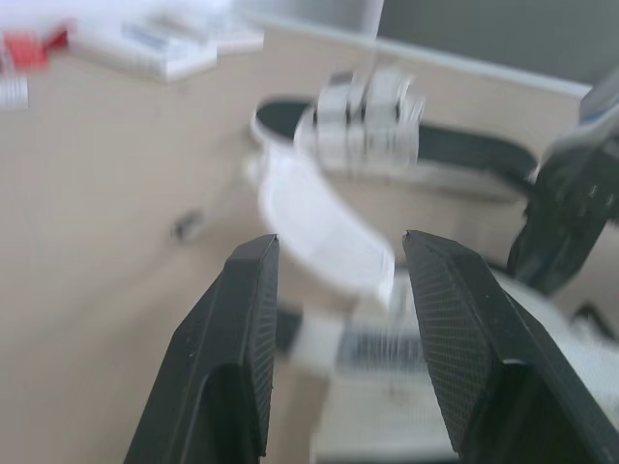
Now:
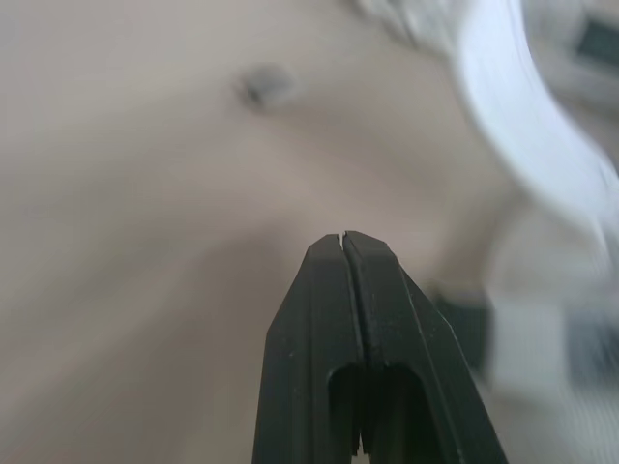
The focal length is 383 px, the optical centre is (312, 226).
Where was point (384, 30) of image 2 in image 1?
hidden
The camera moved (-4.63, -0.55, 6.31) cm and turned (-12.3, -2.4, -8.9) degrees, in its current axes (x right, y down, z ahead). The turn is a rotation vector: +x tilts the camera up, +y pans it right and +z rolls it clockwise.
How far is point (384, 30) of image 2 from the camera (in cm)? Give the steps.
In image 1: hidden, so can't triangulate
Depth by eye ~ 24.6 cm
